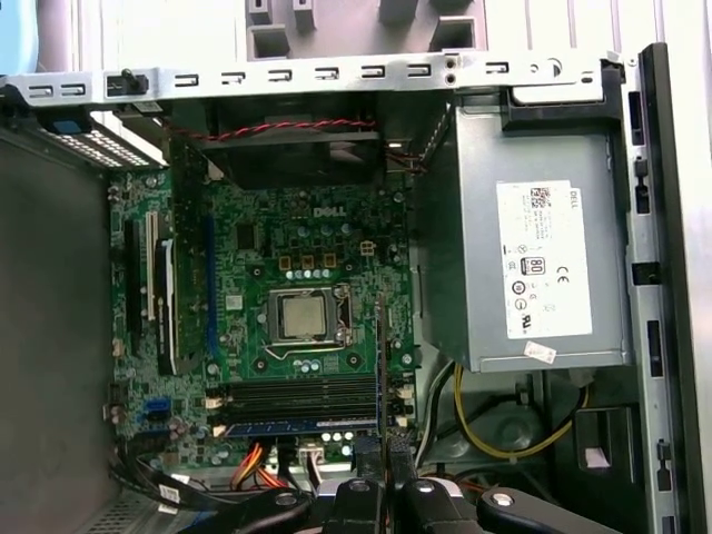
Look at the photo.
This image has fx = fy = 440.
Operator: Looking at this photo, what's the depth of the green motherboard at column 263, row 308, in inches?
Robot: 13.9 in
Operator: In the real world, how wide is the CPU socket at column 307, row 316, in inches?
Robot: 1.8 in
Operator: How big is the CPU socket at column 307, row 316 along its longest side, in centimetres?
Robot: 6.6 cm
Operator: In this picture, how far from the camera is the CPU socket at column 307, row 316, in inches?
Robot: 13.8 in
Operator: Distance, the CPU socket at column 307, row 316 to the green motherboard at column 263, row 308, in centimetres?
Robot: 3.6 cm
